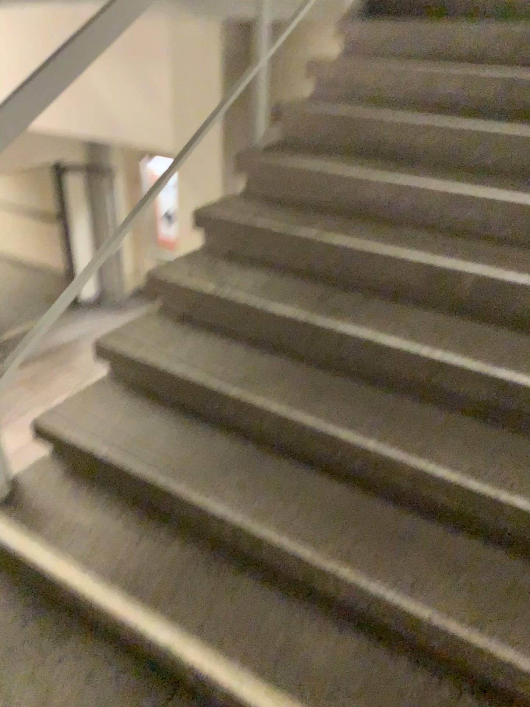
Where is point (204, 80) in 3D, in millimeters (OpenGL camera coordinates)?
(-352, 1568, -3438)

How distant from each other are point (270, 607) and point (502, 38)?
2366 mm

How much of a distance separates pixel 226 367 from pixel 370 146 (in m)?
1.12

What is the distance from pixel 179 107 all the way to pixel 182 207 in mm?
588

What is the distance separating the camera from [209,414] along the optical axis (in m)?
1.79

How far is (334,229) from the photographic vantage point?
209cm

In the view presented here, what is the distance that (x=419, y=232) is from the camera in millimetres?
2037

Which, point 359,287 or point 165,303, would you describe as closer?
point 359,287

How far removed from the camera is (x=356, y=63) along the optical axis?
257 cm

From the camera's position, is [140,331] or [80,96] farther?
[80,96]

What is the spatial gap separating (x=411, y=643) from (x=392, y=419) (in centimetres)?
57

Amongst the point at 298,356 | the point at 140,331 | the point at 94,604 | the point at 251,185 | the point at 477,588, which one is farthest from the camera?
the point at 251,185

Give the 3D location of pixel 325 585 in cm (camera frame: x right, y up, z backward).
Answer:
(15, -60, -145)

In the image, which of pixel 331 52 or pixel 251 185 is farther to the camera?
pixel 331 52

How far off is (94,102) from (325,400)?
11.4 ft

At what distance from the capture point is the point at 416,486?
1538 mm

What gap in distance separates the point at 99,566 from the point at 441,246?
147 centimetres

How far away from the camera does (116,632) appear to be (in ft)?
4.83

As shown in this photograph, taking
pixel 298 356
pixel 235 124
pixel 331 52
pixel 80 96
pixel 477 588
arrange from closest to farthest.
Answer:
1. pixel 477 588
2. pixel 298 356
3. pixel 331 52
4. pixel 235 124
5. pixel 80 96

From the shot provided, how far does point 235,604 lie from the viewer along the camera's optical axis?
1449mm

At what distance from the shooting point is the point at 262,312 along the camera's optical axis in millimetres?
1926

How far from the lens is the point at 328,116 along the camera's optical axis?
2.45 meters

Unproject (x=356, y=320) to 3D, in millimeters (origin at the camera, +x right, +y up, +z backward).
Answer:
(289, 80, -1825)
